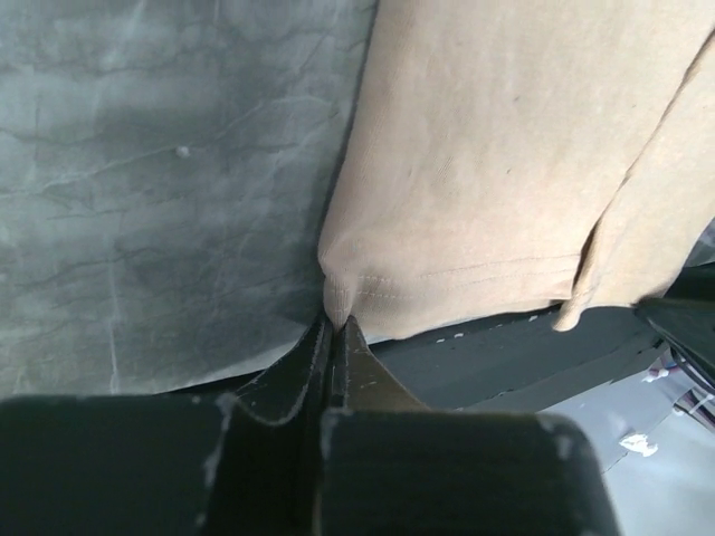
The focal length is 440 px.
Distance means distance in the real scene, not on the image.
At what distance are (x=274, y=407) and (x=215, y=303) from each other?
0.059 meters

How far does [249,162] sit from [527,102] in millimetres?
82

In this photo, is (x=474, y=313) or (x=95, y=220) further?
(x=474, y=313)

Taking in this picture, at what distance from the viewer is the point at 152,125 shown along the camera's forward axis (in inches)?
3.45

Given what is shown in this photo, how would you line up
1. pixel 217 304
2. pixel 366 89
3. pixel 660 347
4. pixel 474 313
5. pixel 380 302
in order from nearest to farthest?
pixel 366 89 < pixel 217 304 < pixel 380 302 < pixel 474 313 < pixel 660 347

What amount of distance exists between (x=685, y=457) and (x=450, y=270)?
0.917m

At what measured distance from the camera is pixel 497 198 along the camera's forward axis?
0.146 metres

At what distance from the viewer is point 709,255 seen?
0.951 feet

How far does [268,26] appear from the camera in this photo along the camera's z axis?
86mm

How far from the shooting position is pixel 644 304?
239 mm

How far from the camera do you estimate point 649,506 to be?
2.636 ft

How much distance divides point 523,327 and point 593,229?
0.063m

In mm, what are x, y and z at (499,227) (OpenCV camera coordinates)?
(52, -16, 157)

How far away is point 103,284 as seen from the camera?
10.4cm

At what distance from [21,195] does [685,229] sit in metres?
0.274

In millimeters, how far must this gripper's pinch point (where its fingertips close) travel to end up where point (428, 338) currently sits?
57

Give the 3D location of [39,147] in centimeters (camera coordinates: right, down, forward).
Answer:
(-5.9, -2.3, 8.1)

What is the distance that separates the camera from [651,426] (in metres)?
0.697

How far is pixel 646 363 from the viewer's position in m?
0.397

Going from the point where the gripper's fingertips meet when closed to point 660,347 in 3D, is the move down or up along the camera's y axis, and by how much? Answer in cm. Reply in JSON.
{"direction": "down", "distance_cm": 5.0}

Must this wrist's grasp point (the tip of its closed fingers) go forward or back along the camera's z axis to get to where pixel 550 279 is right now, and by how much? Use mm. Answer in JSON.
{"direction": "forward", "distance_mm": 43}

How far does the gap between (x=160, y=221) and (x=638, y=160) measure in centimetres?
17.5

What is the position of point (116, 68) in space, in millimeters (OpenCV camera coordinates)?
(-44, -37, 79)

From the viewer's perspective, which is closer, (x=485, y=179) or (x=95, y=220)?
(x=95, y=220)

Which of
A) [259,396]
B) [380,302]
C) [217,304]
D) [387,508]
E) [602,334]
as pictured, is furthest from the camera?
[602,334]

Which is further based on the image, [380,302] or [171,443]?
[380,302]

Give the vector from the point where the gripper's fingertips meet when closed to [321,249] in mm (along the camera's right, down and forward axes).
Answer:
(-4, -24, -22)
